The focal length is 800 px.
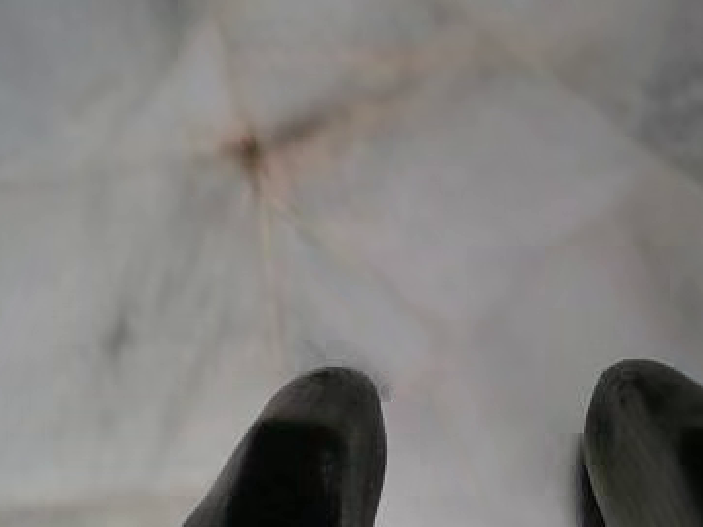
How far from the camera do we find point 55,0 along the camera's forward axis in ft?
2.918

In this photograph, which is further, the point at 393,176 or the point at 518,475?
the point at 393,176

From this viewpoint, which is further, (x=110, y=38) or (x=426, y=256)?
(x=110, y=38)

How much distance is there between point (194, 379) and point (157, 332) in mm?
62

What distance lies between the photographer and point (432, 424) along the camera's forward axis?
26.37 inches

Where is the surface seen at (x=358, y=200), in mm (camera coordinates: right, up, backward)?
(7, 56, -726)

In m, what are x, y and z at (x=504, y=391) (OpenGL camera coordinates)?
(0.129, -0.108, -0.656)

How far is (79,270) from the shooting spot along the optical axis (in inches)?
32.30

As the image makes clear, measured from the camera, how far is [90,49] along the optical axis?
86.7 centimetres

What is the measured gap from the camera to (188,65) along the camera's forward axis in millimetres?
831

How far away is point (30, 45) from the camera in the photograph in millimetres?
887

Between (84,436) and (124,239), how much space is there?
0.196 m

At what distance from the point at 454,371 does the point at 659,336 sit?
172 mm

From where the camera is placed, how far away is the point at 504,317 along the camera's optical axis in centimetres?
66.6

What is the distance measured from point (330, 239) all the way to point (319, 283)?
0.138 ft

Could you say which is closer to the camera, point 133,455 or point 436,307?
point 436,307

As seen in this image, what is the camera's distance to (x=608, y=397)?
91 millimetres

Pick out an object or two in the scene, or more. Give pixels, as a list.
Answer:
- floor tiles (440, 166)
